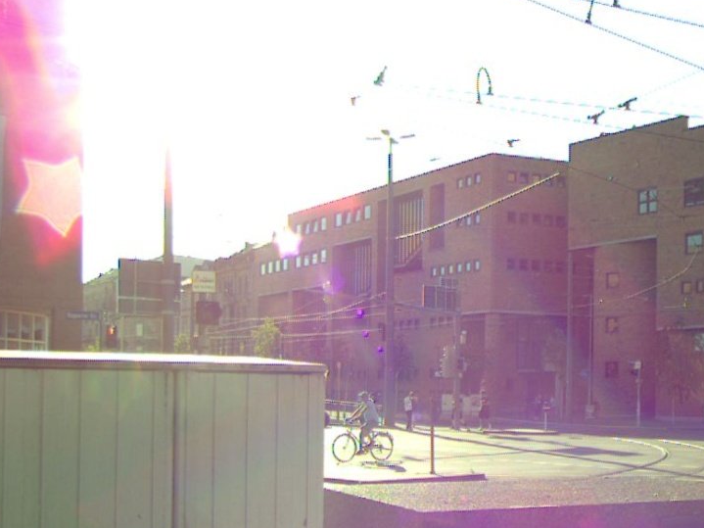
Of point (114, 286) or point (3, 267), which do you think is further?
point (114, 286)

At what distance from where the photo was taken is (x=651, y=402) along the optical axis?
2727 inches

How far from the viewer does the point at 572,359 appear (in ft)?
227

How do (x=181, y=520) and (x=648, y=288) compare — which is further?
(x=648, y=288)

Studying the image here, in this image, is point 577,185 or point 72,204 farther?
point 577,185

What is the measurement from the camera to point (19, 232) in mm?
27670

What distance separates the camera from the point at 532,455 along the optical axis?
22826 mm

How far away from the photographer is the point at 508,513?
465 inches

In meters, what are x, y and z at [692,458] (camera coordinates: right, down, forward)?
(7.75, 4.24, 21.18)

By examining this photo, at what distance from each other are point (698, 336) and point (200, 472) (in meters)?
50.1

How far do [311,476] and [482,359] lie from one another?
62074 millimetres

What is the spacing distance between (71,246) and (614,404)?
53.1 metres

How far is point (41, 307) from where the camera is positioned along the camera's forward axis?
3020 cm

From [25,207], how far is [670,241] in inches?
2069

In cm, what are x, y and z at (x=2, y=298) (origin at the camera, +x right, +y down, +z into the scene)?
(-966, 97, 2738)

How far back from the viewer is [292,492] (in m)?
14.0

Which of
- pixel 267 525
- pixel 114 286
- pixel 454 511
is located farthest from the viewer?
pixel 114 286

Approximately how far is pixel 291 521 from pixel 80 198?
1922 centimetres

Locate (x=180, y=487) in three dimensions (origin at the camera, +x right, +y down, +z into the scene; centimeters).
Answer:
(-255, 322, 1429)

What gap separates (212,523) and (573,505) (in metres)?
4.83

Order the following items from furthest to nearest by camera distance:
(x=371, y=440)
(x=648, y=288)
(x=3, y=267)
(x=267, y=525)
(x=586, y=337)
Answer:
(x=648, y=288), (x=586, y=337), (x=3, y=267), (x=371, y=440), (x=267, y=525)

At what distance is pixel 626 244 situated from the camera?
240 feet

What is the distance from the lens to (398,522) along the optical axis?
1080 cm
